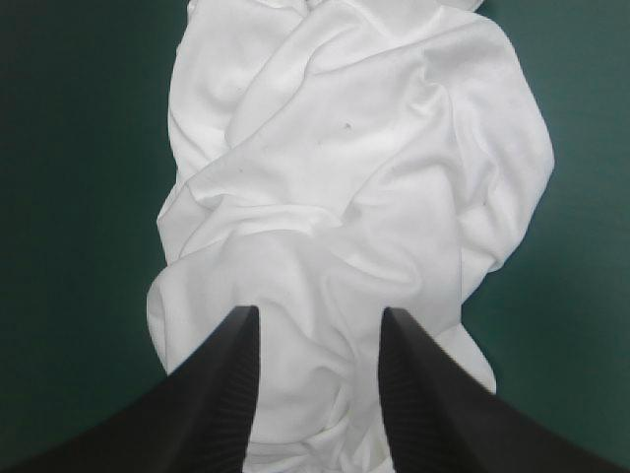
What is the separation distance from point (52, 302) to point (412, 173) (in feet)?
0.946

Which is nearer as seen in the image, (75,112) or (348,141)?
(348,141)

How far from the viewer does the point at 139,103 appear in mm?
347

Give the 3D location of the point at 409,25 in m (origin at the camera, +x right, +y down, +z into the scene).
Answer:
(0.050, -0.100, 0.259)

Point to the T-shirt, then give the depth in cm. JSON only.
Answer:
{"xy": [346, 187], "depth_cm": 25.8}

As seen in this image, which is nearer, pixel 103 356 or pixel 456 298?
pixel 456 298

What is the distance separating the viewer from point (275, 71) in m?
0.280

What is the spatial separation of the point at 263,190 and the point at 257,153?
0.021 metres

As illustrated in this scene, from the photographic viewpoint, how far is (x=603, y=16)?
231mm

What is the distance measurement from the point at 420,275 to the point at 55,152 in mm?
301

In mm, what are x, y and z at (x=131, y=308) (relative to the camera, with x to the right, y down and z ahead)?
(-125, 65, 335)

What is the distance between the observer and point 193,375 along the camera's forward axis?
0.085 m

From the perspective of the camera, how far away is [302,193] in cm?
26.5

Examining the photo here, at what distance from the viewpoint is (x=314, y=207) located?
0.257m

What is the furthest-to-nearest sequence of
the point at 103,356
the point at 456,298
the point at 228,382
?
the point at 103,356, the point at 456,298, the point at 228,382

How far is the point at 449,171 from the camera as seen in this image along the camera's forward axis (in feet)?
0.795

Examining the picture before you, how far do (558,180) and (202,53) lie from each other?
0.220 m

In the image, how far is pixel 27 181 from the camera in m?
0.389
